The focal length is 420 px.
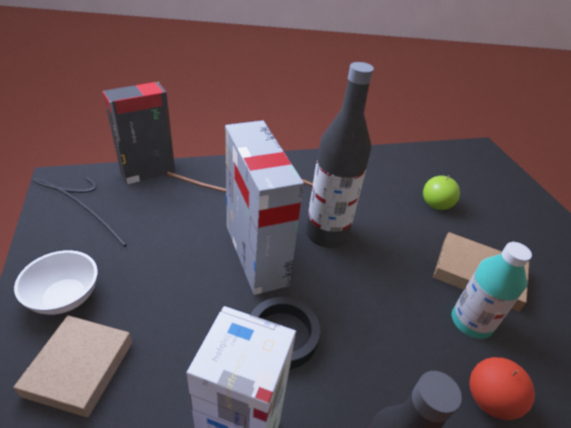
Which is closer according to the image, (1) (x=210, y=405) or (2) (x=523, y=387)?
(1) (x=210, y=405)

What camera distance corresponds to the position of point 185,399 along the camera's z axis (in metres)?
0.509

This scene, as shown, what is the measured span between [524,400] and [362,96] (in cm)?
41.5

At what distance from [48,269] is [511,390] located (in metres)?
0.628

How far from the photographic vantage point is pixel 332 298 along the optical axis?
25.18 inches

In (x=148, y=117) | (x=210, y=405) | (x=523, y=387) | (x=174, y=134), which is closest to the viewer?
(x=210, y=405)

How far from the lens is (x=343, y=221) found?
0.681m

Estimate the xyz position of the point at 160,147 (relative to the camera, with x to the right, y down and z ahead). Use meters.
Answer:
(-0.234, -0.124, 0.786)

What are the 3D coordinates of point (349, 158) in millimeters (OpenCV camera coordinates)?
(90, -79, 595)

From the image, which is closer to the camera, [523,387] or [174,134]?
[523,387]

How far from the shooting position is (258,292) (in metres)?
0.630

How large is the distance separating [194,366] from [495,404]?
368 millimetres

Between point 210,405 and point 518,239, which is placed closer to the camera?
point 210,405

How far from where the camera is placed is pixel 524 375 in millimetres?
500

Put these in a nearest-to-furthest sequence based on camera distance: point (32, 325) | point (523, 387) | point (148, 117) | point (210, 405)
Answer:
point (210, 405) → point (523, 387) → point (32, 325) → point (148, 117)

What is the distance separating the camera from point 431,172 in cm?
91.3

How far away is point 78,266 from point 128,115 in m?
0.265

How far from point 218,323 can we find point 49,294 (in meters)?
0.360

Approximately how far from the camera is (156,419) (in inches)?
19.24

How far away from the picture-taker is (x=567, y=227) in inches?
31.95

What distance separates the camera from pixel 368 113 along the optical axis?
283.3 centimetres

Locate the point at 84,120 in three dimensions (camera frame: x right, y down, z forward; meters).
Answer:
(-1.181, -0.547, 2.474)

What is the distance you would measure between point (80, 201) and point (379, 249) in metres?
0.529
